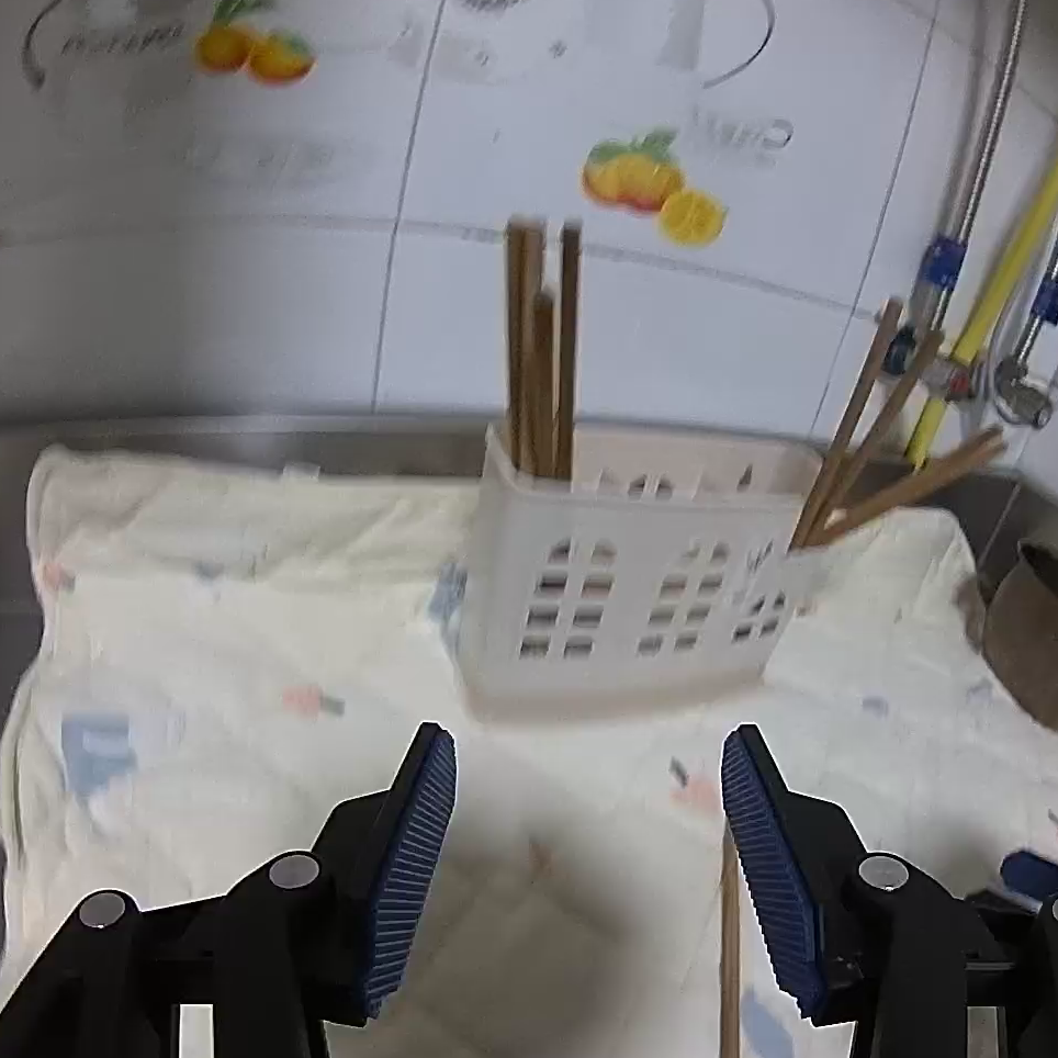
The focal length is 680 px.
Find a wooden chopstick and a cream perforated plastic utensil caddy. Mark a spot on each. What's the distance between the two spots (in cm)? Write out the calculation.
Wooden chopstick: at (968, 457), depth: about 31.4 cm
Cream perforated plastic utensil caddy: at (651, 576), depth: about 31.9 cm
Offset across the image: about 18.2 cm
Depth offset = 31.9 - 31.4 = 0.5 cm
Distance = sqrt(offset across the image^2 + depth offset^2) = sqrt(18.2^2 + 0.5^2) = 18.2 cm
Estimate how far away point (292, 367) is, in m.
0.349
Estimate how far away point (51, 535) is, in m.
0.293
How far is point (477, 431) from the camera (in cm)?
38.7
